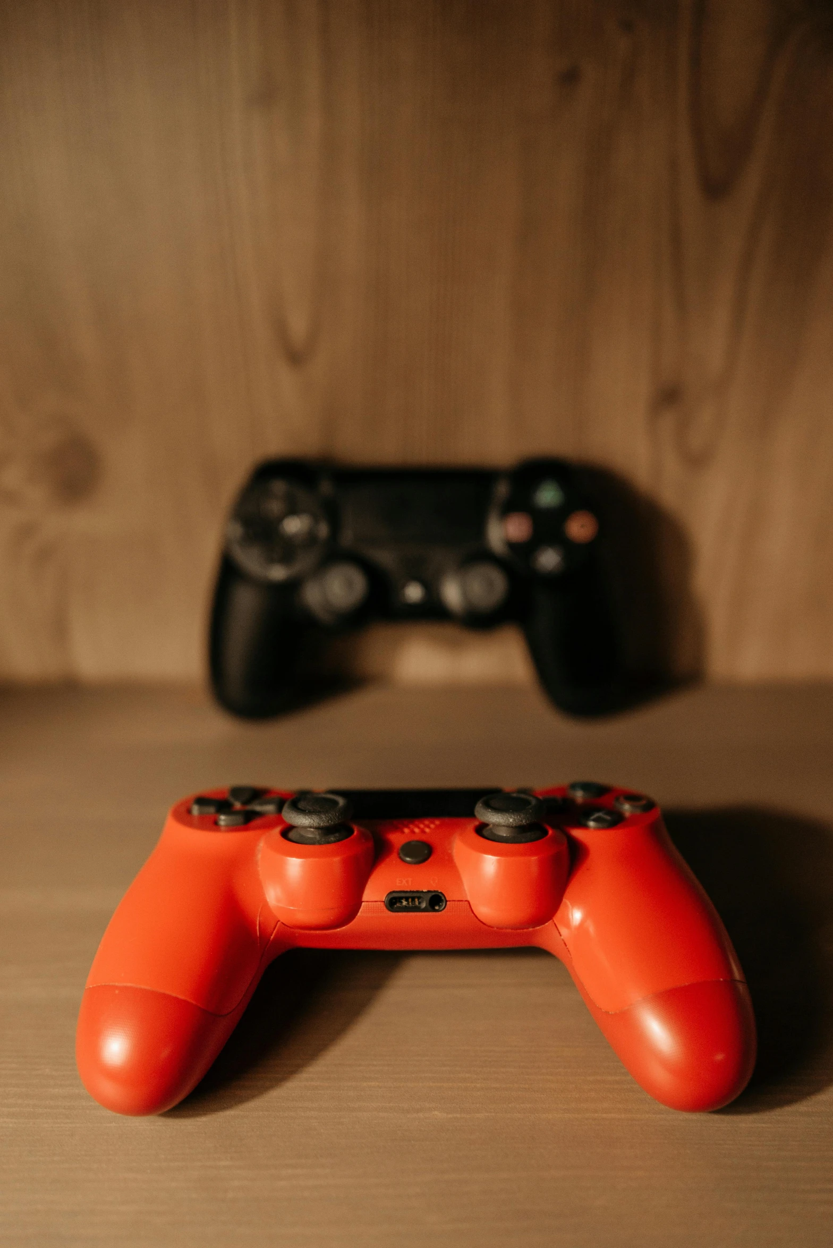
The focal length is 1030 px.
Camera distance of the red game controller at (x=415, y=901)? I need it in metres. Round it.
0.24 metres
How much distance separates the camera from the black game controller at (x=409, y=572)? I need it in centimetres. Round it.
42 centimetres
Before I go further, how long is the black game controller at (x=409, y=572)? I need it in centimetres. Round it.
16 centimetres
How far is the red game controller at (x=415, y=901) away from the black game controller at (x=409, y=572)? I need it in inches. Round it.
8 inches
